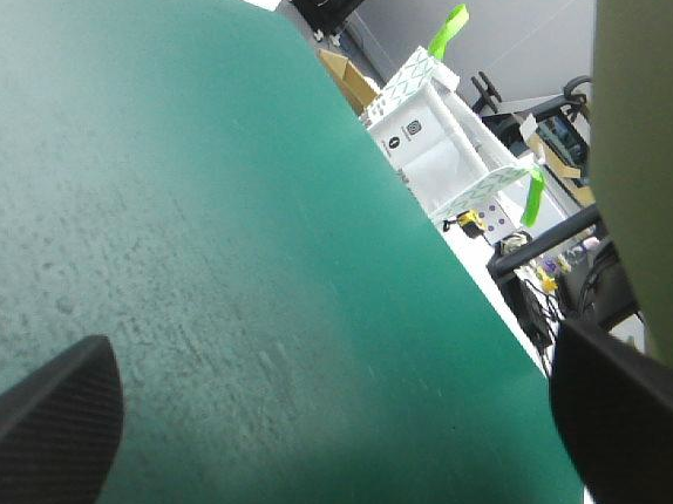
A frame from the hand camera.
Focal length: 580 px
Q1. How far does the camera sit from the spot at pixel (668, 401) in mm? A rough figure will do. Just the number.
A1. 86

Q2. depth of the spot at pixel (531, 54)
(Unit: mm) A rough figure will do. Just the number.
A2. 1785

Q3. What is the distance between the spot at pixel (593, 484) and the spot at pixel (668, 401), measured point to point in mm? A rough figure will do. Just the number.
A3. 29

Q4. Which is the more distant of the spot at pixel (22, 430) and the spot at pixel (593, 484)?
A4. spot at pixel (593, 484)

Q5. If I'm looking through this camera, how far away is the spot at pixel (577, 369) in mm? A rough figure will do. Just the number.
A5. 110

